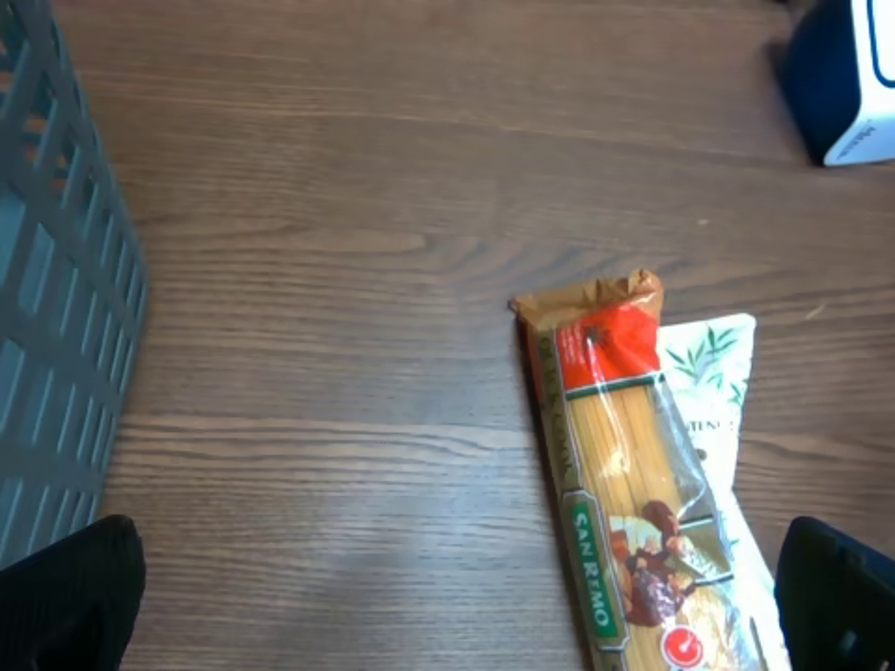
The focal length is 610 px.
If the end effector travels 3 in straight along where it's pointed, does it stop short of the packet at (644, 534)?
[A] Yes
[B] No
A

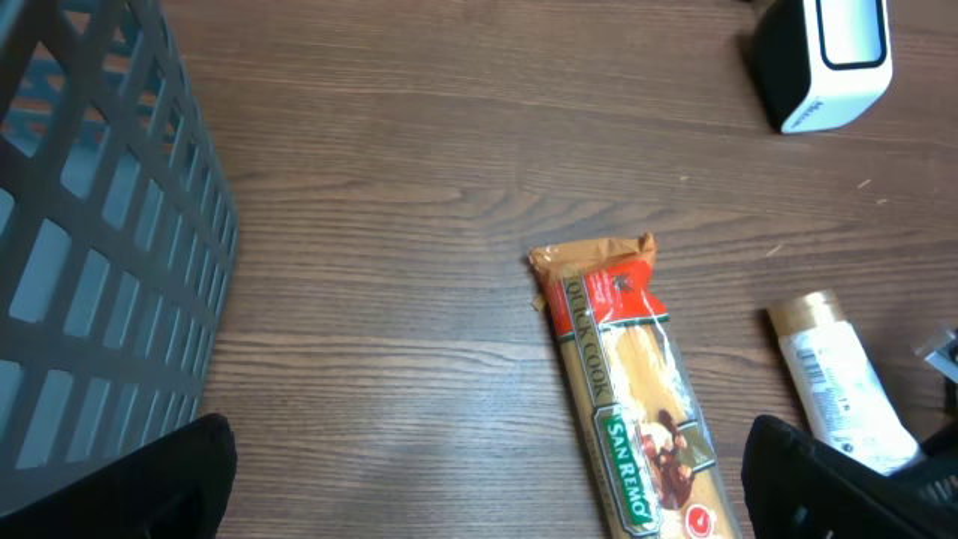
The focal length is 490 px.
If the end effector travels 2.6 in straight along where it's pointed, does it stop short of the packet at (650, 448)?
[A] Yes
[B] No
A

